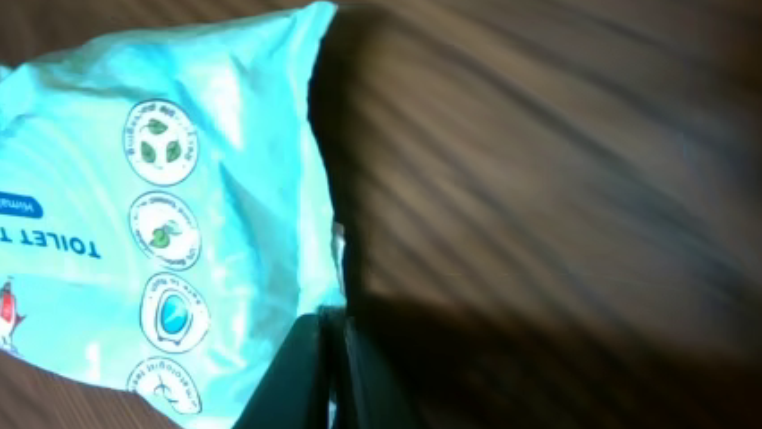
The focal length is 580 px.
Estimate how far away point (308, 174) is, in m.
0.09
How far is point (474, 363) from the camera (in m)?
0.09
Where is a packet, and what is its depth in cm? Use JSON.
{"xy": [118, 252], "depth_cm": 10.0}
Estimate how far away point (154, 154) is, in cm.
9.5
